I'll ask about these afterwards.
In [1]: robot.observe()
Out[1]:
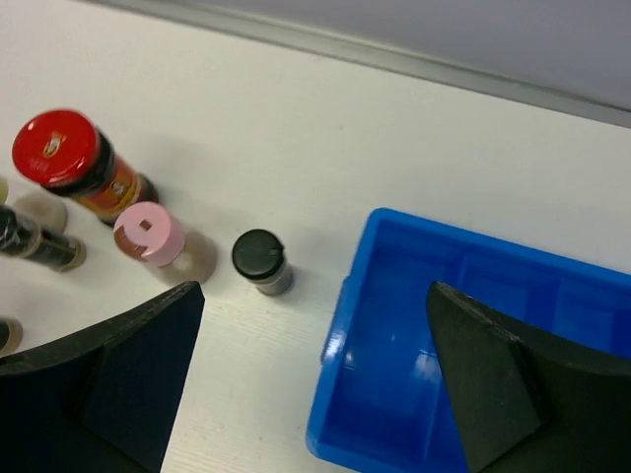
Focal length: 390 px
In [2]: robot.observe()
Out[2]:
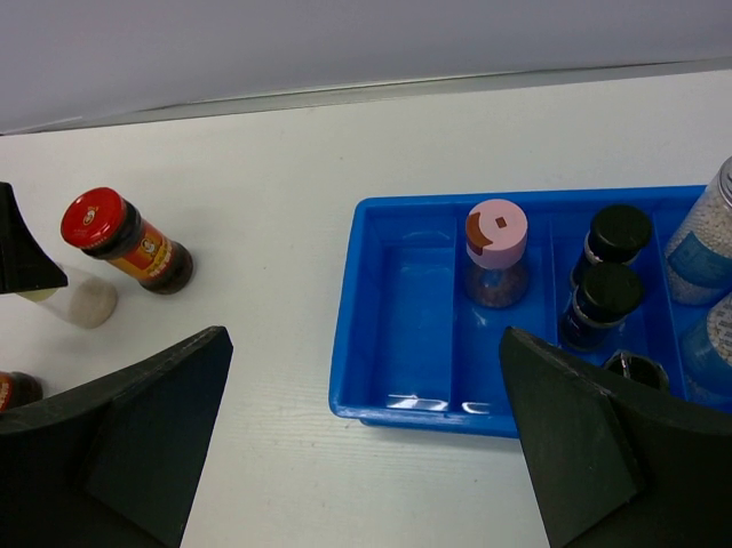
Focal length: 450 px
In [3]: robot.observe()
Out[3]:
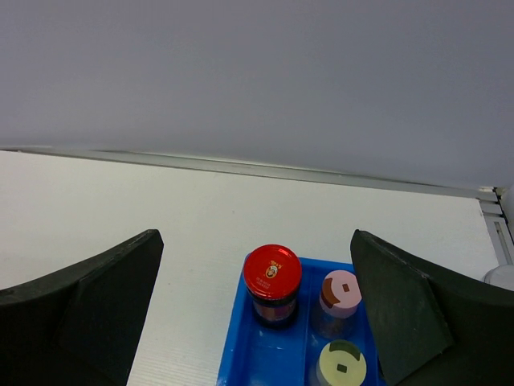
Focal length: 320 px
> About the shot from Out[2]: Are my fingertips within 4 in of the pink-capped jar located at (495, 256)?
no
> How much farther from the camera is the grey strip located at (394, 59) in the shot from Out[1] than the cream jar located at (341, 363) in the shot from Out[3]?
6 in
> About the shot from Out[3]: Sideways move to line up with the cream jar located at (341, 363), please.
3 in to the right
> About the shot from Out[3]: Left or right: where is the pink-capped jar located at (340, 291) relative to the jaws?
right
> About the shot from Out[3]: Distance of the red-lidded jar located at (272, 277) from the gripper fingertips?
8 in
